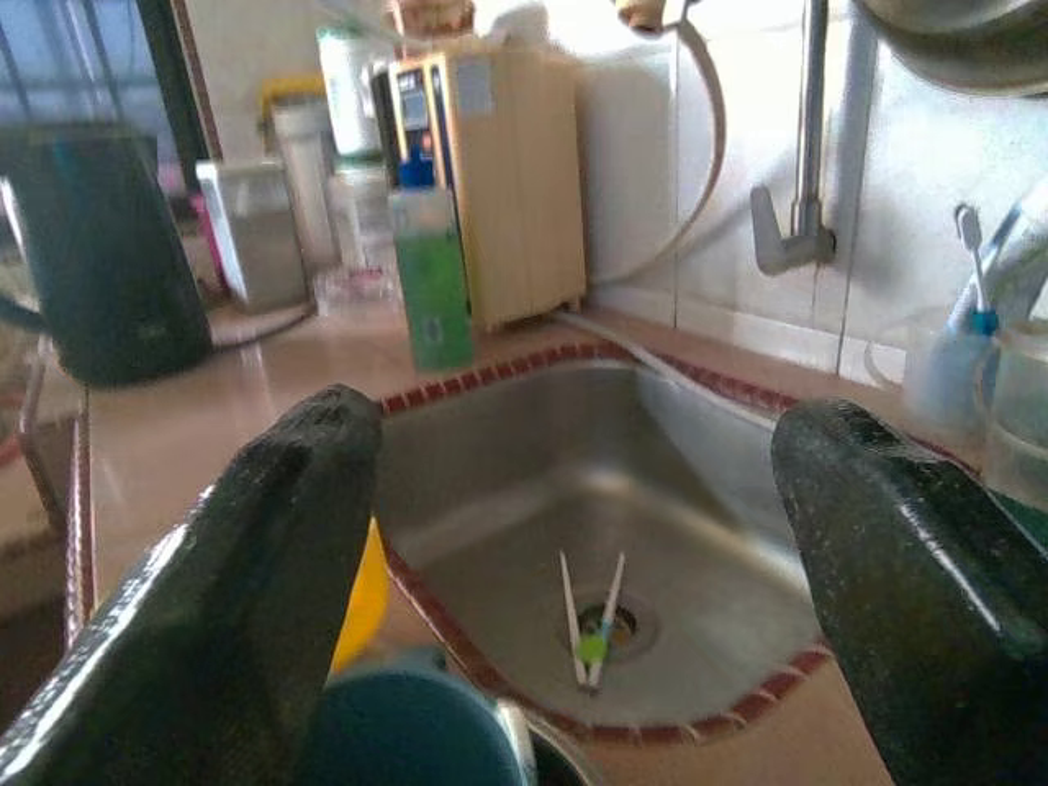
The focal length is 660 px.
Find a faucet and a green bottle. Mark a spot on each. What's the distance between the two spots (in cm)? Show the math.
Faucet: at (813, 244), depth ≈ 50.8 cm
Green bottle: at (431, 266), depth ≈ 59.7 cm
Gap across the image ≈ 30.8 cm
Depth gap = 59.7 − 50.8 = 8.9 cm
Straight-line distance = √(gap across the image² + depth gap²) = √(30.8² + 8.9²) = 32.1 cm
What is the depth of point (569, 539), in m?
0.633
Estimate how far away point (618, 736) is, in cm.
25.9
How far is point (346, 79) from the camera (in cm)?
83.2
